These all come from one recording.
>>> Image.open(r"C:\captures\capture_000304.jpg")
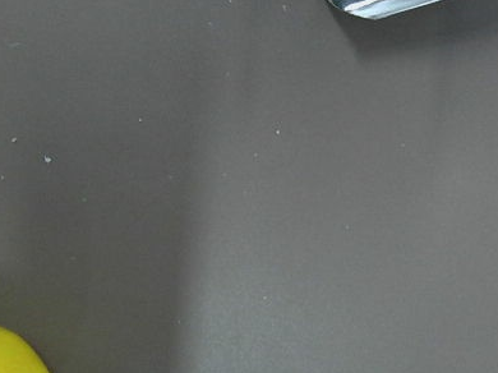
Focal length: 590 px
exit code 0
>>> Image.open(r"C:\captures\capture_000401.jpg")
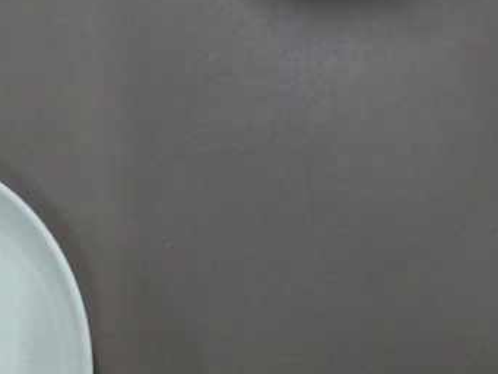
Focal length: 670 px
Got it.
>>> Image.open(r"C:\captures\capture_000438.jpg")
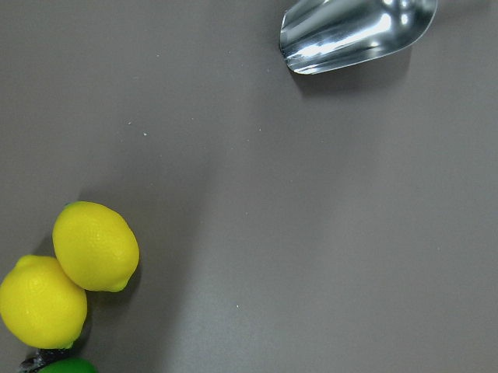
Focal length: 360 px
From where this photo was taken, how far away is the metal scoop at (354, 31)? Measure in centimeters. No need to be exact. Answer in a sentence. The depth at the metal scoop at (354, 31) is 36 cm.
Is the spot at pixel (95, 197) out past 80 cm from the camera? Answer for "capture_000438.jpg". no
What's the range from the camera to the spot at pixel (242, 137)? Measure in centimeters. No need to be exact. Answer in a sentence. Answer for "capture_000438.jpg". The spot at pixel (242, 137) is at a depth of 38 cm.
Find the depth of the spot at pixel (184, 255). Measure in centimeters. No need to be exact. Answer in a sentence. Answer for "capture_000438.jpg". The z-distance from the camera to the spot at pixel (184, 255) is 37 cm.
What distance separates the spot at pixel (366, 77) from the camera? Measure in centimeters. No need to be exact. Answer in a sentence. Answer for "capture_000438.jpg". The camera is separated from the spot at pixel (366, 77) by 38 cm.
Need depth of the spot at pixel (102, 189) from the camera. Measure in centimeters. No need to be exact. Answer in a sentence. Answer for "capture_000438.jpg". The z-distance from the camera to the spot at pixel (102, 189) is 37 cm.
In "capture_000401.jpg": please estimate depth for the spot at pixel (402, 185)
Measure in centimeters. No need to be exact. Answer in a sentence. The camera sees the spot at pixel (402, 185) at a depth of 28 cm.
